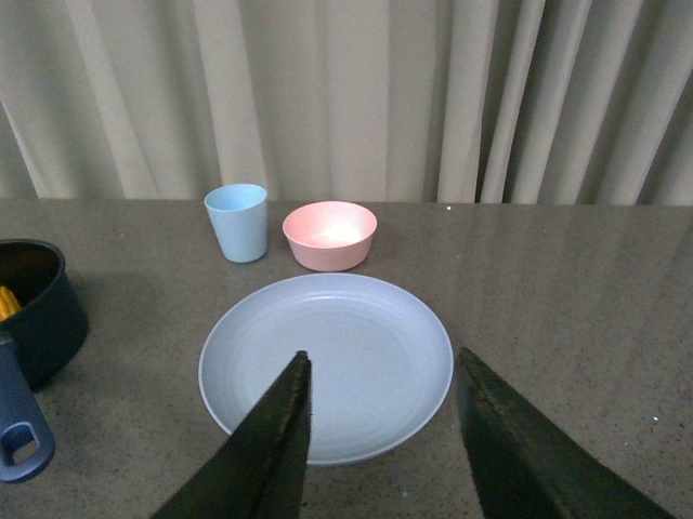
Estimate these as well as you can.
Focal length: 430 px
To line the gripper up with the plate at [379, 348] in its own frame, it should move 0.02 meters to the right and 0.21 meters down.
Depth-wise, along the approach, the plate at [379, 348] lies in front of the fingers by 0.25 meters.
